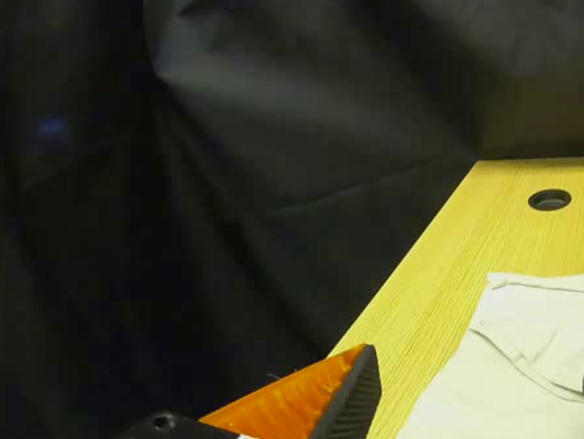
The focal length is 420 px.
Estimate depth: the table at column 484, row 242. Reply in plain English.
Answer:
I'd estimate 37.9 centimeters.
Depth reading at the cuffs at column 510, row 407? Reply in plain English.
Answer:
It's 19.8 centimeters away.
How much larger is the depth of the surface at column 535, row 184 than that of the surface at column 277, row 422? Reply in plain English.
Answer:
34.4 centimeters farther.
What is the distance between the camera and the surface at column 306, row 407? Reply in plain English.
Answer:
Close to 11.0 centimeters.
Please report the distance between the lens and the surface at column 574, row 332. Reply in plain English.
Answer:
22.4 centimeters, roughly.
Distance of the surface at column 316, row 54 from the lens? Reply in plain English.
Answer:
The surface at column 316, row 54 sits about 51.4 centimeters away.
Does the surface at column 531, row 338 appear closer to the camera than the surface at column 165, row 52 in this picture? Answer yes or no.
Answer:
yes
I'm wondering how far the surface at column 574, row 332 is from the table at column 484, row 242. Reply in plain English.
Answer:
It comes to 16.9 centimeters.
